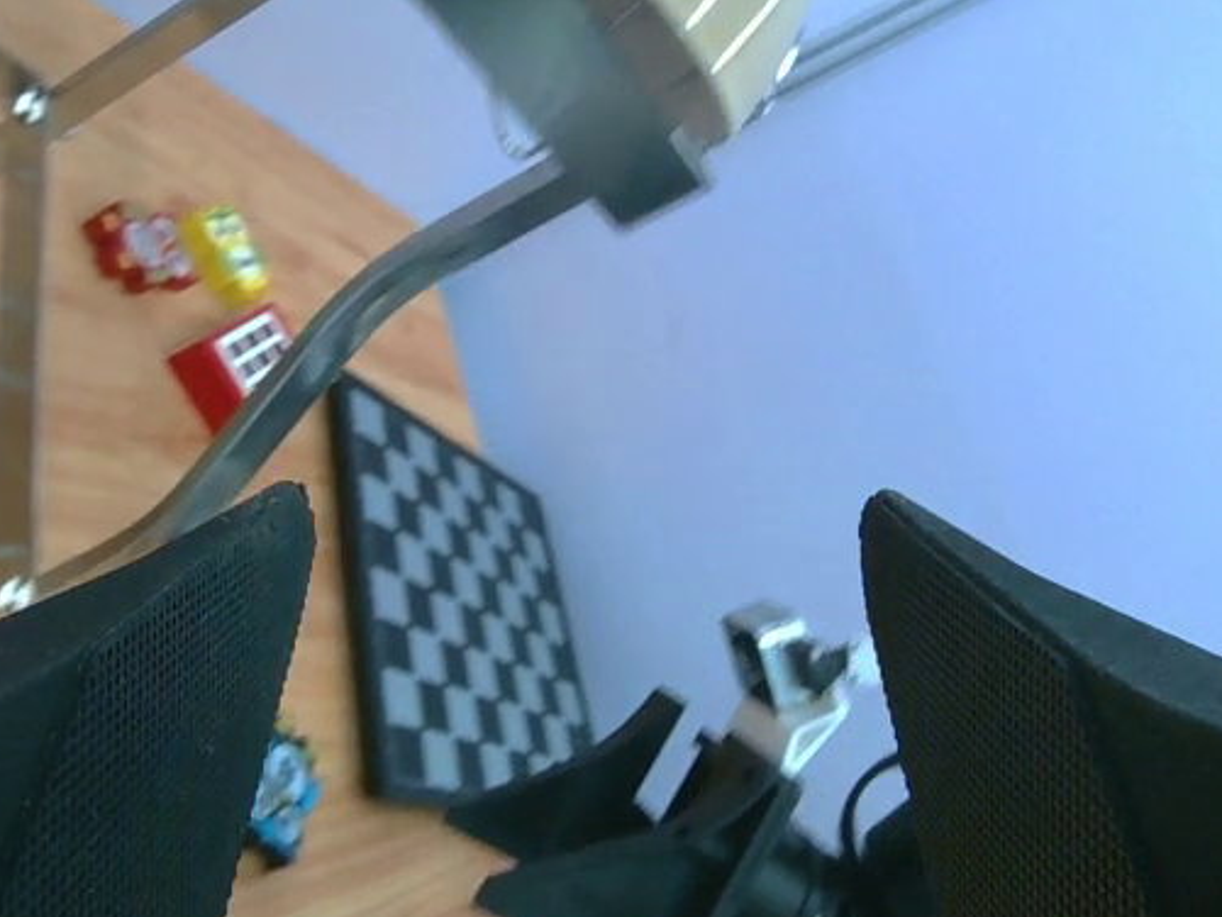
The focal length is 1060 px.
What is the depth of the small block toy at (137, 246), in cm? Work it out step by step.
True size ≈ 5.9 cm
Endpoints: (118, 204), (157, 288)
Apparent size = √((157 - 118)² + (288 - 204)²) = 93 px
Depth = focal length × true size / apparent size = 1060 × 5.9 / 93 = 67.2 cm
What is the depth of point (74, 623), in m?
0.093
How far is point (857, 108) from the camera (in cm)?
100.2
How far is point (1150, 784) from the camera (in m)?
0.071
